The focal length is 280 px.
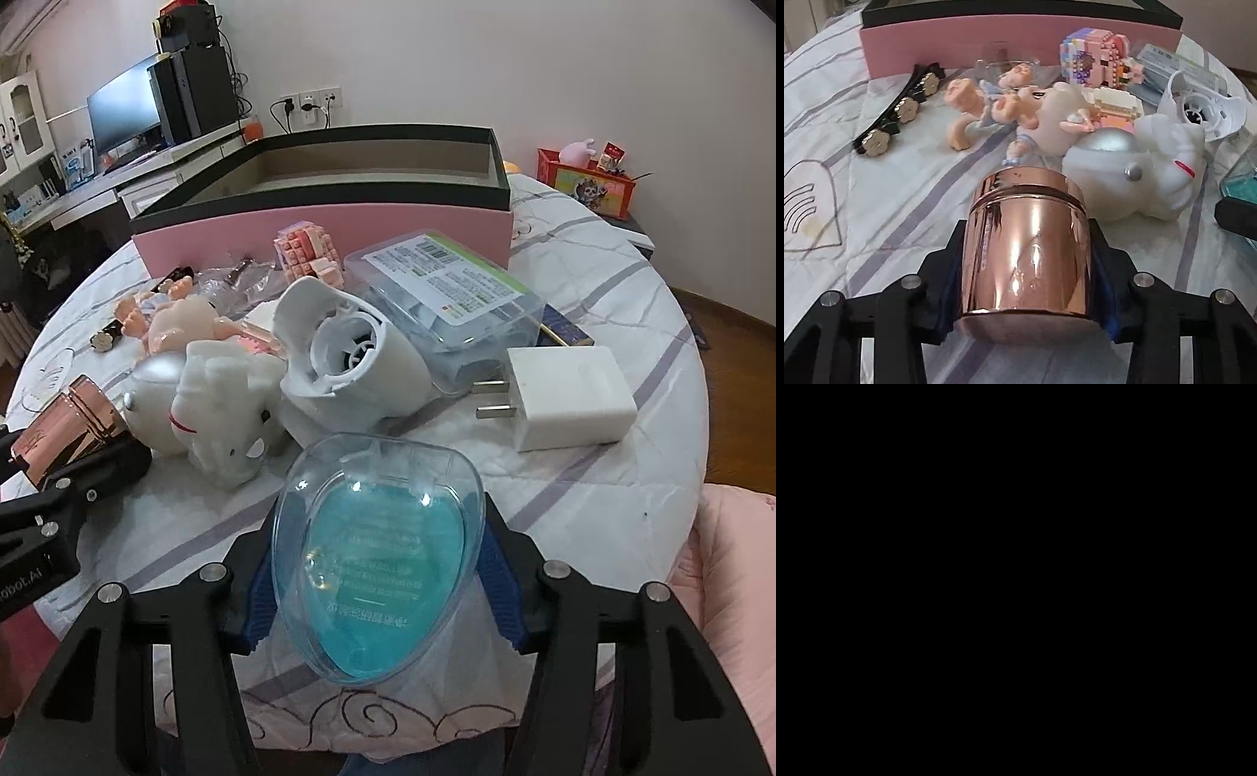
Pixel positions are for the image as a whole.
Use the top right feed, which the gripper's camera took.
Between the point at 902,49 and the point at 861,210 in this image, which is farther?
the point at 902,49

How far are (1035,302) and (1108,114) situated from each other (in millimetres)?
125

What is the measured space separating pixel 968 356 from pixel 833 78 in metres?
0.23

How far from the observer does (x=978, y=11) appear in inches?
6.84

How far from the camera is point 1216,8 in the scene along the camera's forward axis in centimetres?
134.9

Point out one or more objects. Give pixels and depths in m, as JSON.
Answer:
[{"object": "block model", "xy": [1095, 58], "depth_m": 0.173}, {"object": "round table", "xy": [814, 109], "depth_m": 0.165}, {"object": "white plush toy", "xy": [1141, 169], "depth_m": 0.107}, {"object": "shiny rose-gold jar", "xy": [1026, 247], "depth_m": 0.082}, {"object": "black flower hair clip", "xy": [902, 109], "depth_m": 0.158}]

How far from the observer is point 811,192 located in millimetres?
127

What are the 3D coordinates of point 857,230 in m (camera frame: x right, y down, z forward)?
(-0.078, 0.021, 0.120)

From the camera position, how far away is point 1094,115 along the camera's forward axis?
0.15 metres

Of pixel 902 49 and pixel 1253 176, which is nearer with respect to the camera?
pixel 1253 176

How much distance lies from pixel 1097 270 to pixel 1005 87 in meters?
0.11

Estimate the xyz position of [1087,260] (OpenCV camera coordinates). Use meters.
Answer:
(0.021, 0.022, 0.086)

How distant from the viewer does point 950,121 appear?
16.9 cm

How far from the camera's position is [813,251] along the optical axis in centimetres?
11.0

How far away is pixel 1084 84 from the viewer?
7.61 inches

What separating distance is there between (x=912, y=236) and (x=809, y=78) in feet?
0.64

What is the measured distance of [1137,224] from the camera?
135mm

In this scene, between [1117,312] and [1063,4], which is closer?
[1117,312]
